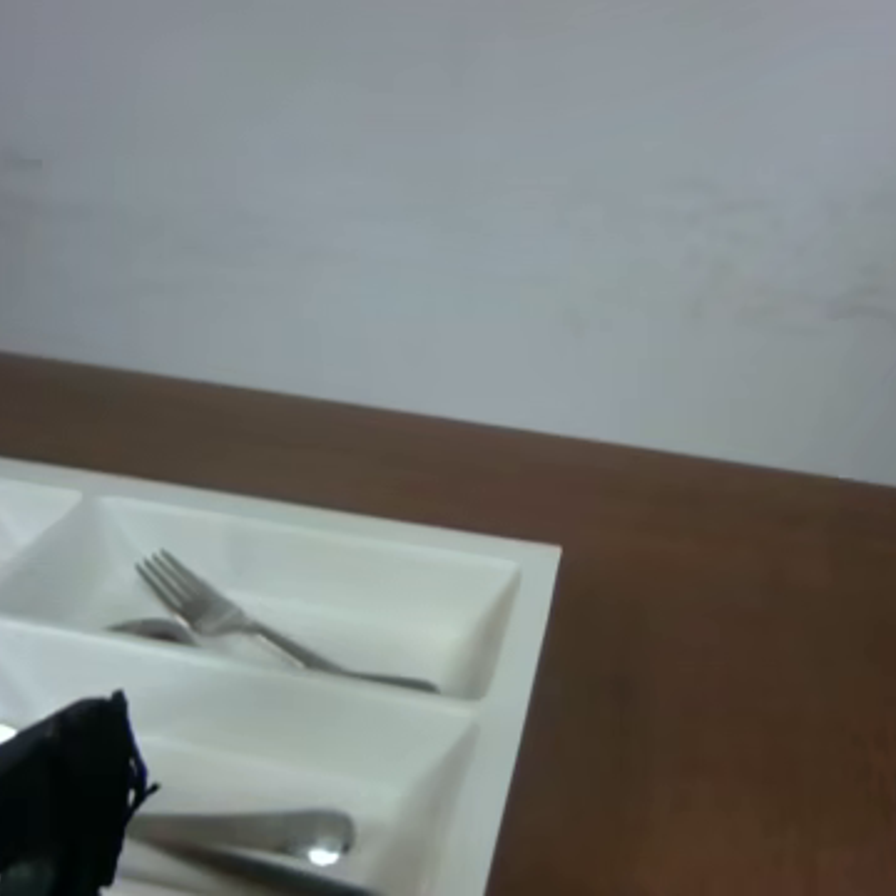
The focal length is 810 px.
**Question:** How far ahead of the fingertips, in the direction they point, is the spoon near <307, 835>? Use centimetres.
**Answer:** About 15.7 centimetres, forward only.

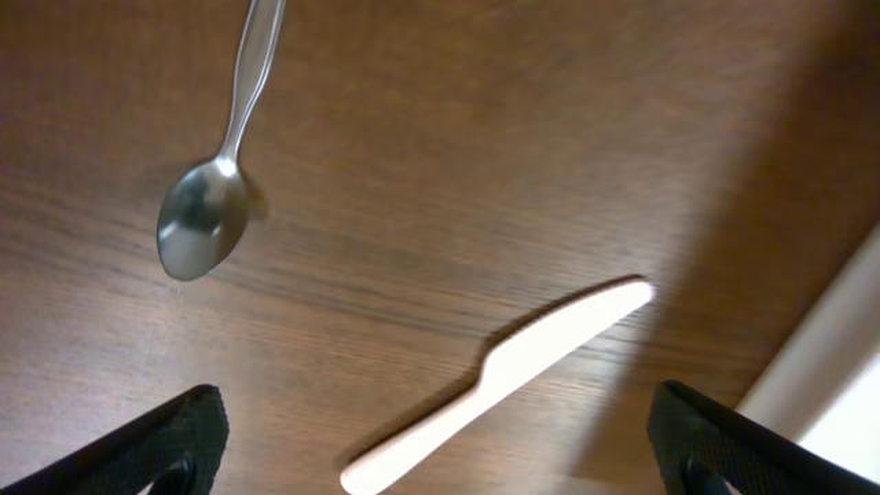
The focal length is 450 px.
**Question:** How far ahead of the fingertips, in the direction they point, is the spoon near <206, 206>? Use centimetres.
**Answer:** About 6.8 centimetres, forward only.

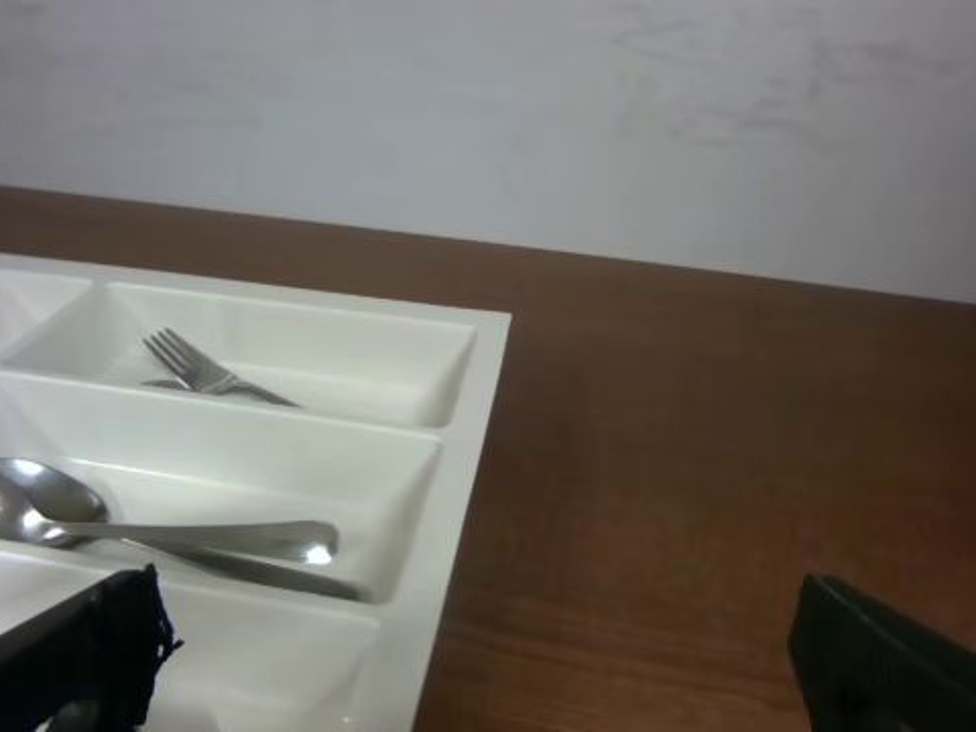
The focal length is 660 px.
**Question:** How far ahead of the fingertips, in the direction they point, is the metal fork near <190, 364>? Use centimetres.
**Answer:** About 31.7 centimetres, forward only.

